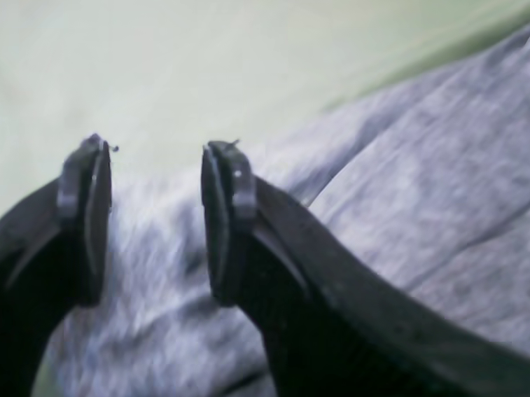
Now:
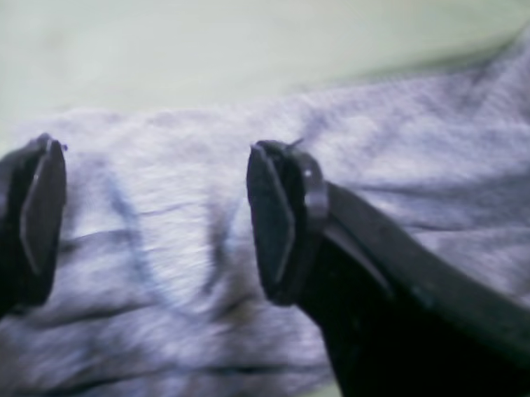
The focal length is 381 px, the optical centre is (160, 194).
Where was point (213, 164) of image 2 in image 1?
hidden
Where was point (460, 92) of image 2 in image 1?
[494, 68]
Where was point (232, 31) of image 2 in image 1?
[239, 68]
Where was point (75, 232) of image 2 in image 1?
[138, 321]
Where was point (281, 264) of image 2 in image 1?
on the gripper
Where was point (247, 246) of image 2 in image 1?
hidden
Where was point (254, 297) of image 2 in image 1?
hidden
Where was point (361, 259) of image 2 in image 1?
on the gripper
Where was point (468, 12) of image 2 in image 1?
out of view
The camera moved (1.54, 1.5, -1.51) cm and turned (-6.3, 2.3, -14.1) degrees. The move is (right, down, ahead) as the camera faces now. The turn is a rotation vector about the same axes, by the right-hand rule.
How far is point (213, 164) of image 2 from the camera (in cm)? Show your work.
Same point in image 1: hidden, so can't triangulate
Depth by eye: about 22.2 cm
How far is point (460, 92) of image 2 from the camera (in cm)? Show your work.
Same point in image 1: (494, 68)
Lens distortion: small
Corrected for the turn = (494, 68) rotated by (6.3, -2.3, 14.1) degrees = (503, 110)
Parallax in x = 503 - 460 = 43 px
Pixels from centre = 503 - 160 = 343 px
Depth = (focal length * move right - pixels from centre * move ahead) / parallax = (381 * 1.54 - 343 * (-1.51)) / 43 = (586.74 - (-517.93)) / 43 = 1104.67 / 43 = 25.7 cm
